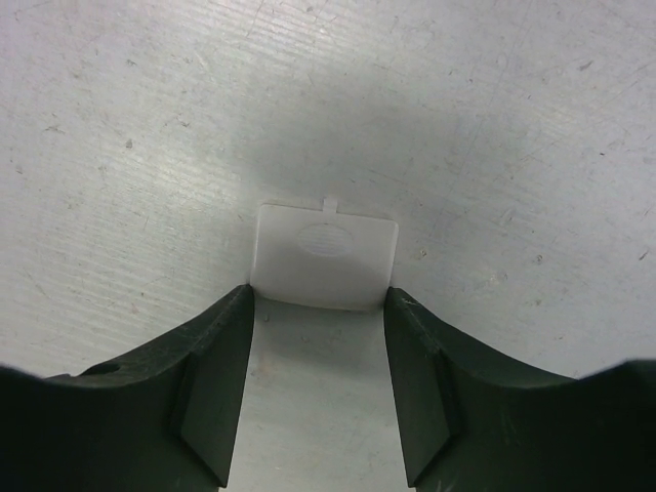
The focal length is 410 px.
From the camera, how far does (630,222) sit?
0.460 ft

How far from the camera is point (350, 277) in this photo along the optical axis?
14.4cm

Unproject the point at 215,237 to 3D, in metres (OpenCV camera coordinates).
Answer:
(-0.039, -0.003, 0.143)

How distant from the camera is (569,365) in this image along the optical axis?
16.1 cm

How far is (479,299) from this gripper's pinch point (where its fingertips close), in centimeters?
6.1

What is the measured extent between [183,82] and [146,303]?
8.2 centimetres

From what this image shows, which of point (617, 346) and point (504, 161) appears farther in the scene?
point (617, 346)

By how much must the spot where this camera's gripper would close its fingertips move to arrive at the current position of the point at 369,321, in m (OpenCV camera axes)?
(0.020, 0.011, 0.005)

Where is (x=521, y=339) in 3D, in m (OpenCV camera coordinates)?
(0.077, 0.037, 0.157)

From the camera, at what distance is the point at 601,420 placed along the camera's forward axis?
3.9 centimetres

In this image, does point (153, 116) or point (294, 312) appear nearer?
point (153, 116)

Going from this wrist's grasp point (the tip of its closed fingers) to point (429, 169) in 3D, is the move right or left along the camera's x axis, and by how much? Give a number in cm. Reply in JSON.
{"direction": "right", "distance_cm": 3.8}

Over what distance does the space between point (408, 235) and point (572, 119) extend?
64 mm

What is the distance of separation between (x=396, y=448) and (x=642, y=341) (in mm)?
109

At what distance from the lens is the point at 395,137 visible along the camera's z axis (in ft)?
0.430

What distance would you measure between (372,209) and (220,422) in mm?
81

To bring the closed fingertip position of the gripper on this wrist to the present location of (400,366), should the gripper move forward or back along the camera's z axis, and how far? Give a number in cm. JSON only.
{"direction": "back", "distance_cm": 3.0}

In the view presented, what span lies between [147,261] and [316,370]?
77 mm

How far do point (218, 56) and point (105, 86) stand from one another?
3.8 cm

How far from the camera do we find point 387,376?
164mm

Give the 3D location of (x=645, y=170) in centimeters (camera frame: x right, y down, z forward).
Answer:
(10.7, -2.5, 13.4)

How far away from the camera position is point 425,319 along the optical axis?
0.353 feet

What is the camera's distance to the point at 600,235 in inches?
5.59

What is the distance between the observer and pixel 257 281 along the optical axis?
14.6cm
